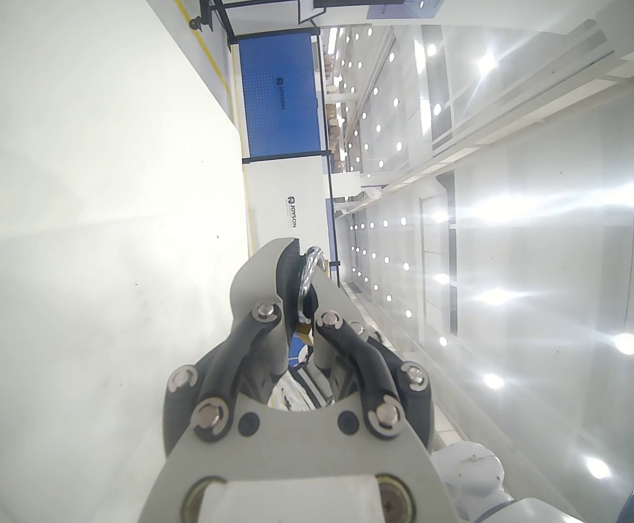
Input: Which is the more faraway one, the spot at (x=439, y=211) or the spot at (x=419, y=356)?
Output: The spot at (x=419, y=356).
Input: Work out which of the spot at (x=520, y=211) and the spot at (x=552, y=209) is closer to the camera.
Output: The spot at (x=552, y=209).
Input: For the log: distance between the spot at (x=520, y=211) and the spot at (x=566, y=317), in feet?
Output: 4.8ft.
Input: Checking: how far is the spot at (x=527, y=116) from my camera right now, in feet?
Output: 8.5ft.
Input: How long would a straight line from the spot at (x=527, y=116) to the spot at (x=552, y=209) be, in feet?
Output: 3.8ft.
